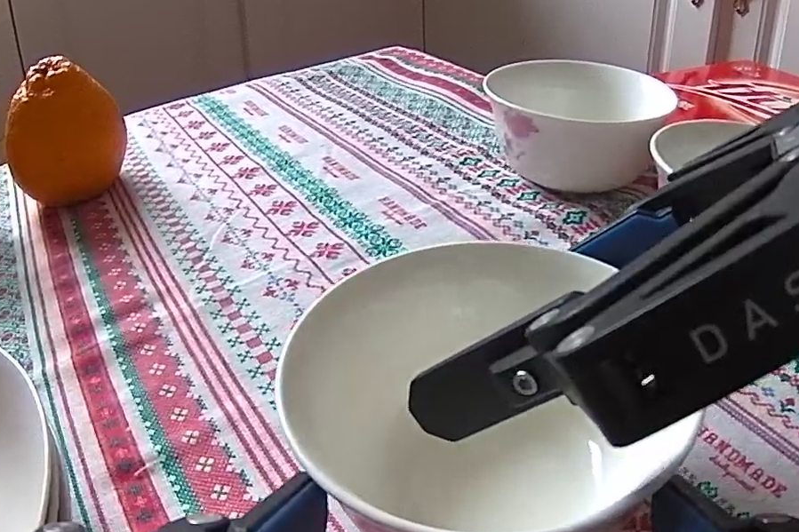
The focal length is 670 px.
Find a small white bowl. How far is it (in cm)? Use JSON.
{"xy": [575, 124], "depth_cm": 31.4}
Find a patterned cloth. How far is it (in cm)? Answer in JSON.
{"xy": [150, 305], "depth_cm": 27.7}
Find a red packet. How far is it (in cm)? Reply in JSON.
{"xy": [747, 92], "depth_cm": 56.4}
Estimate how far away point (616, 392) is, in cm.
10.0
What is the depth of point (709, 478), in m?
0.213
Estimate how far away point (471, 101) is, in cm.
47.3
